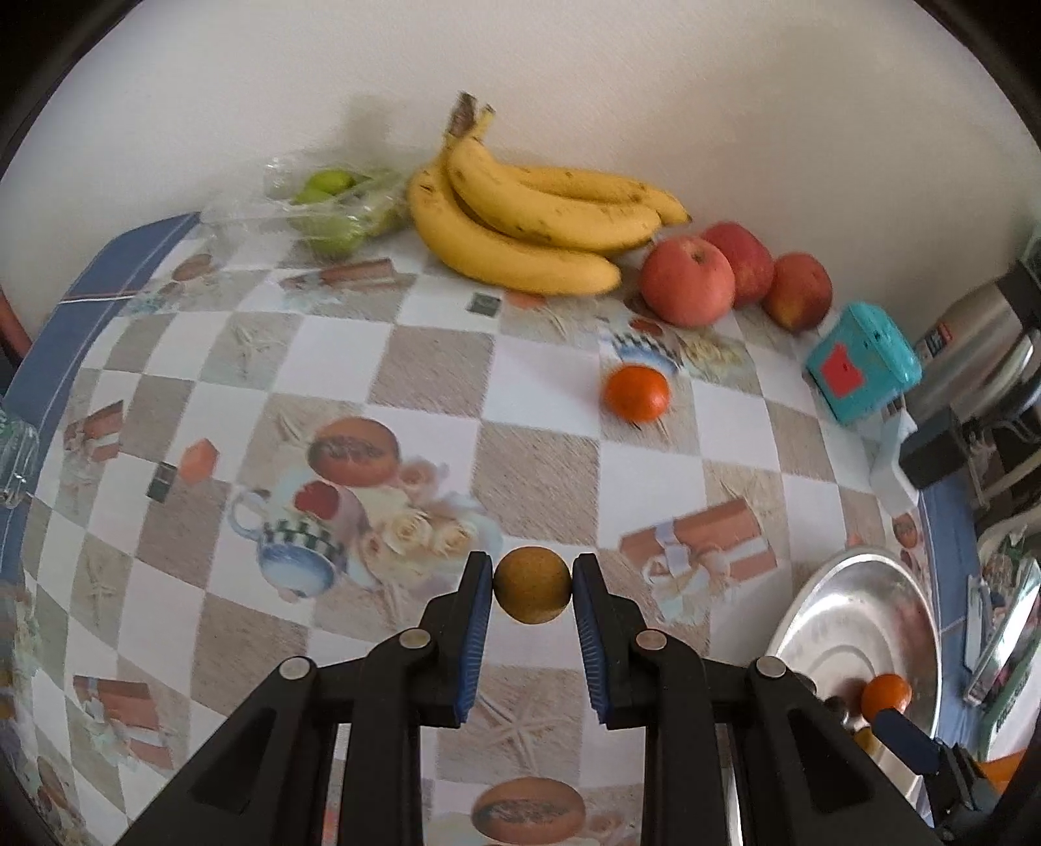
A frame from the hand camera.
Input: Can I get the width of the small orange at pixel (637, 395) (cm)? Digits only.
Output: 4
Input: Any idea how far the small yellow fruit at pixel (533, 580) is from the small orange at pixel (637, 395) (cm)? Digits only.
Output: 13
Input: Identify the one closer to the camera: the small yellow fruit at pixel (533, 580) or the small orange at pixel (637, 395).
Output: small yellow fruit
